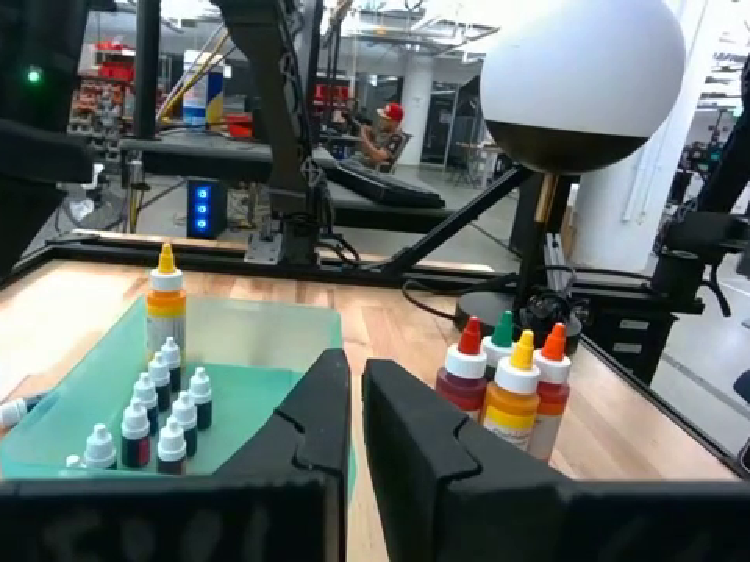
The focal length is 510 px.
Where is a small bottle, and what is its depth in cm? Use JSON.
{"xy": [510, 400], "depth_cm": 35.7}
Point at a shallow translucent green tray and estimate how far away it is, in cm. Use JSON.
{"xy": [257, 342], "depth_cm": 58.9}
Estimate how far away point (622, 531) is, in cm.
3.6
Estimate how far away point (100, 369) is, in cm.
46.9
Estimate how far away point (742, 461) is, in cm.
48.0
